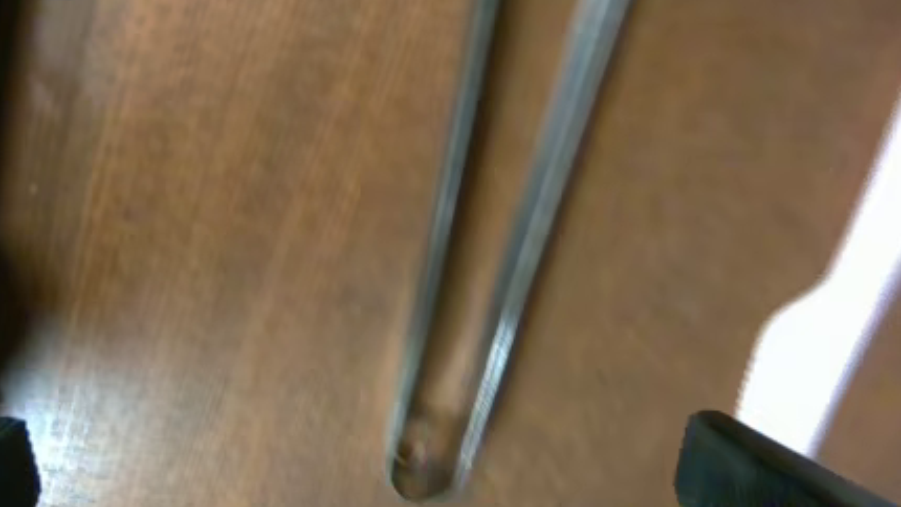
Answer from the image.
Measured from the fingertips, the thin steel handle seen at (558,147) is 4.3 inches away.
